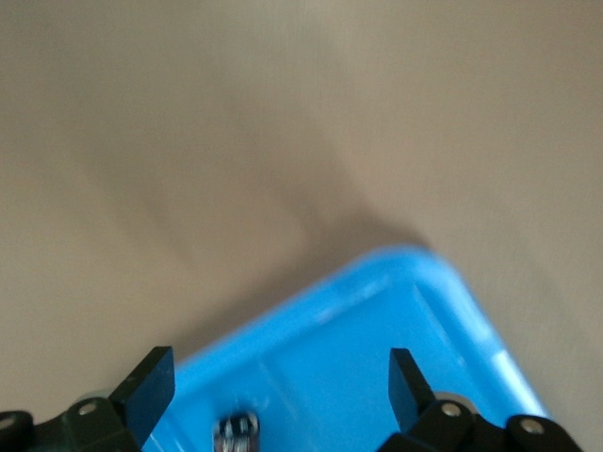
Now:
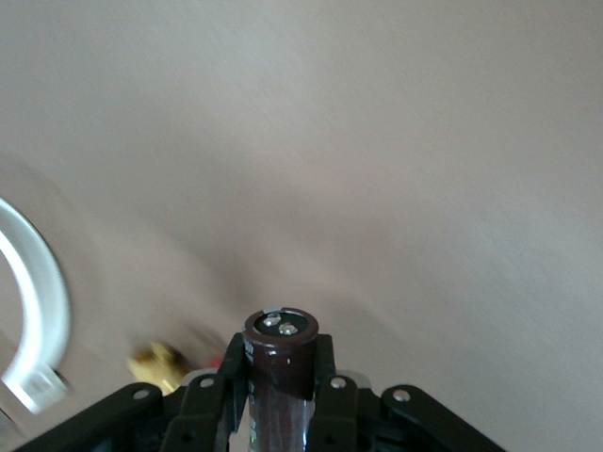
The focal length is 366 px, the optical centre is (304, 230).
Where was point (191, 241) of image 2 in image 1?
out of view
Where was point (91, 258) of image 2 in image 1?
out of view
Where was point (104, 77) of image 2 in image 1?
out of view
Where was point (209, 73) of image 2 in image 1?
out of view
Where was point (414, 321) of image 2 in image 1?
out of view
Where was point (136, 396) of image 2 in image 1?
on the gripper
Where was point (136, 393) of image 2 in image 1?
on the gripper
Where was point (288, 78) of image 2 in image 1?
out of view
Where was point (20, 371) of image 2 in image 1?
out of view
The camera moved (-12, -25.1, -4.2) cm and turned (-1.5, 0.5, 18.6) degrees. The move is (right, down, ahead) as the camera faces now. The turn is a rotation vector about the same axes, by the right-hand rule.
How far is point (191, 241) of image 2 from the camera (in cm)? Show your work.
Same point in image 1: out of view, so can't triangulate
Estimated depth ≈ 23.1 cm
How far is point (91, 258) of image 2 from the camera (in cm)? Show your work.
Same point in image 1: out of view, so can't triangulate
Estimated depth ≈ 24.2 cm
